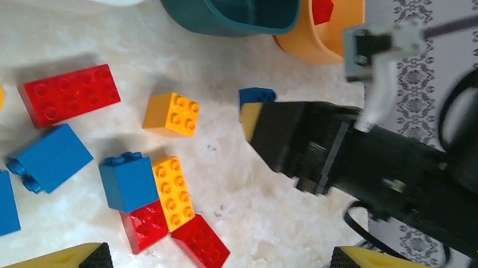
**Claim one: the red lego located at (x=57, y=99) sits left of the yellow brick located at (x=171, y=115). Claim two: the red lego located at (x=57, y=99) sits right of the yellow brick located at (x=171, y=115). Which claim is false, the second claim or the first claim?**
the second claim

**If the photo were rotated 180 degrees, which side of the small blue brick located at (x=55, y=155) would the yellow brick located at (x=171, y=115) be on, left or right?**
left

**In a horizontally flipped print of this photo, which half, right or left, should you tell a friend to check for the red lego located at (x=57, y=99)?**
right

